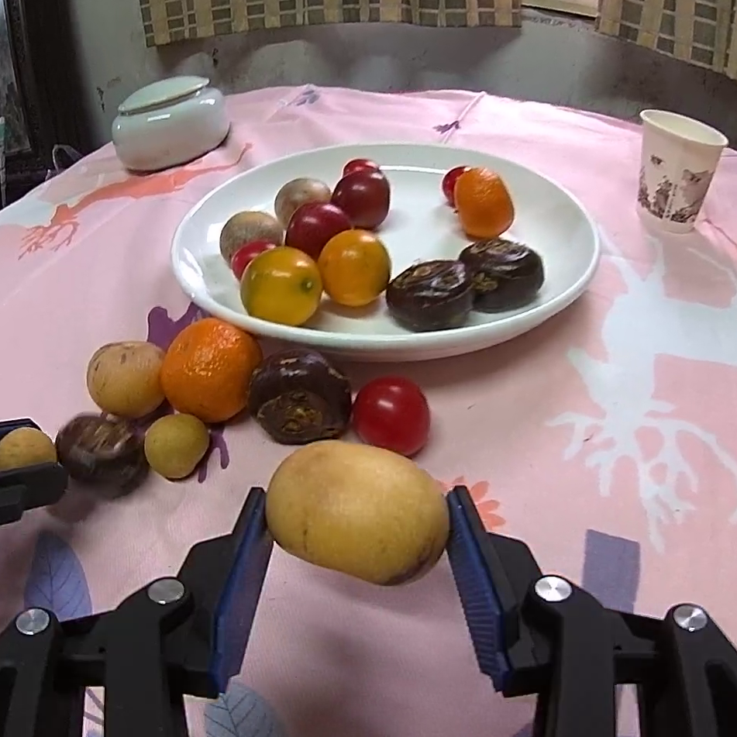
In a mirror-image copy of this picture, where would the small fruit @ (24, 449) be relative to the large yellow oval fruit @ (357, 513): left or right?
Right
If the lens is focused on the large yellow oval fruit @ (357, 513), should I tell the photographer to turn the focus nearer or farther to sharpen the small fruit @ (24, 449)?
Farther
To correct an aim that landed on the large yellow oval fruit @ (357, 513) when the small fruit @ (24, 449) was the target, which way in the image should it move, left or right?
Left
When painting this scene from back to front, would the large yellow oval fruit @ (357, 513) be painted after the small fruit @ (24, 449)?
Yes
